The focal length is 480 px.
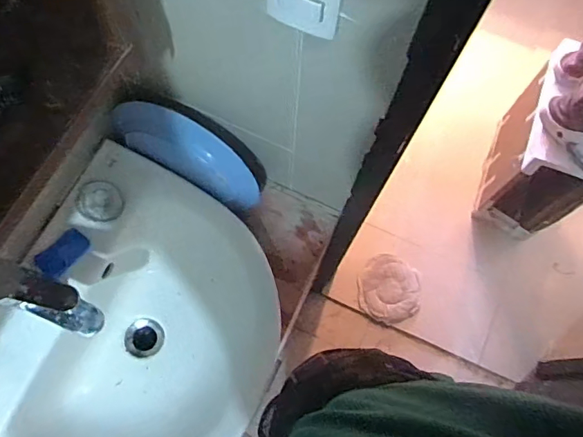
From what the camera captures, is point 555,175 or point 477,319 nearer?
point 555,175

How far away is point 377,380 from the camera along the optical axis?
618 mm

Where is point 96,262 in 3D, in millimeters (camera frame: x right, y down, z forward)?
(-284, 64, 706)

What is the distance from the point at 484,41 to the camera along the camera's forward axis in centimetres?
173.0

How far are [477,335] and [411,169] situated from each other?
2.101 feet

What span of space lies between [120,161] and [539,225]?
3.579 feet

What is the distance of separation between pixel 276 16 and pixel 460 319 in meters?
1.174

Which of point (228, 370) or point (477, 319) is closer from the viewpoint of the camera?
point (228, 370)

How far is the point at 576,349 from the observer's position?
1297mm

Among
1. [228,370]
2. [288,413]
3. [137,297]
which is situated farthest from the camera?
[137,297]

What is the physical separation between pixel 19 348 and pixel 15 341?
1.1 cm

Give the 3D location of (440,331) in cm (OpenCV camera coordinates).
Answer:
(43.2, 32.7, 140.2)

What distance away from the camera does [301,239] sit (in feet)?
2.630

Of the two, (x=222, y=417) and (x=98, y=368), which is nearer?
(x=222, y=417)

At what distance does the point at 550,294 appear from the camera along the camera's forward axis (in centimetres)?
133.4

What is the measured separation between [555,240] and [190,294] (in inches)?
39.23

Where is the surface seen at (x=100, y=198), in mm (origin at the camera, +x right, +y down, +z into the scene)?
(-281, -29, 712)

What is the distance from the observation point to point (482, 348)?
1.342 m

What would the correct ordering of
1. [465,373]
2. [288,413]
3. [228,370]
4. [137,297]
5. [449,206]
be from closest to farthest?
[288,413] < [228,370] < [137,297] < [465,373] < [449,206]

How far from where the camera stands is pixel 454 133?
174.1cm

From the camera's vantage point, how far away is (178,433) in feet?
2.213

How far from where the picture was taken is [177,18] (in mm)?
541

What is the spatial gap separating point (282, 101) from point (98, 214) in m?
0.323
